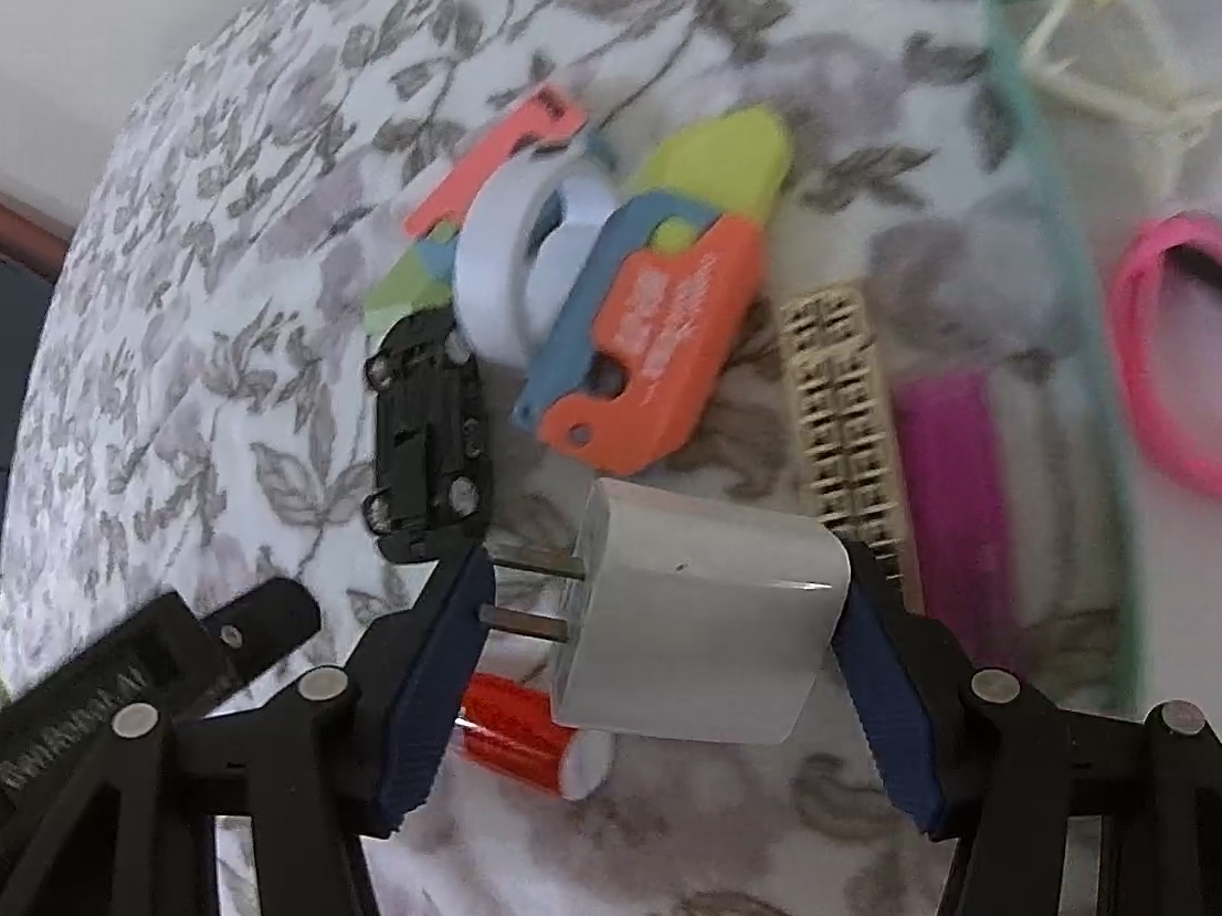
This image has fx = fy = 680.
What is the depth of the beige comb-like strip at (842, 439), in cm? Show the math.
Real size ≈ 2.2 cm
Edge pixels: (796, 449), (893, 430)
Apparent size = √((893 − 796)² + (449 − 430)²) = 99 px
Depth = focal length × real size / apparent size = 680 × 2.2 / 99 = 15.1 cm
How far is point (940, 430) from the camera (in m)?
0.137
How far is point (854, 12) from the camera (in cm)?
18.8
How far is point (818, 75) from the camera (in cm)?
18.7
